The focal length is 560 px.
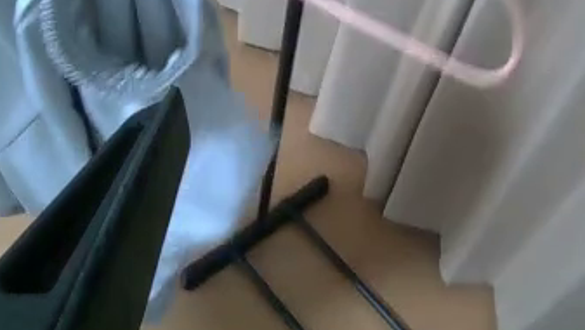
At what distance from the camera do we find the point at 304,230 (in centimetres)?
121.9

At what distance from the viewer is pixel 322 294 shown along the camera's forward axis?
1.164m

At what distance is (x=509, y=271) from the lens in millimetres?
1095

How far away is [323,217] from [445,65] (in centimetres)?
49.9

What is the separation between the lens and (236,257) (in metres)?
1.183

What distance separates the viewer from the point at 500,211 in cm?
98.0

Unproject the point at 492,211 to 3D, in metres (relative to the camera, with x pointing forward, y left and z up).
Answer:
(0.996, -0.364, -0.084)

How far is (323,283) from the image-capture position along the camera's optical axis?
1.174m

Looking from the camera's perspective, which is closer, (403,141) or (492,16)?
(492,16)

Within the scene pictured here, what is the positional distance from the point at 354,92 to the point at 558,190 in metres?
0.429

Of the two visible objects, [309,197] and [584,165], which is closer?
[584,165]

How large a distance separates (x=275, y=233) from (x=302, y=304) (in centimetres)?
16.4

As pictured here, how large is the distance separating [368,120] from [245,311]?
1.508 feet

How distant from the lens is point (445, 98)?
0.905 metres

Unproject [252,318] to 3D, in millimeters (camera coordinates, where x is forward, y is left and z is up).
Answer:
(1123, 74, -298)

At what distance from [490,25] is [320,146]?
62.6 centimetres

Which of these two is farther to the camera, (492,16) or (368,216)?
(368,216)

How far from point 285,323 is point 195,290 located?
7.50 inches

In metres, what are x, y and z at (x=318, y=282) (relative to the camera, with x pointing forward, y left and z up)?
(1.177, -0.057, -0.241)

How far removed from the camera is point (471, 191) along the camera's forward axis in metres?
1.049

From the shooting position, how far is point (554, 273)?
0.966 meters
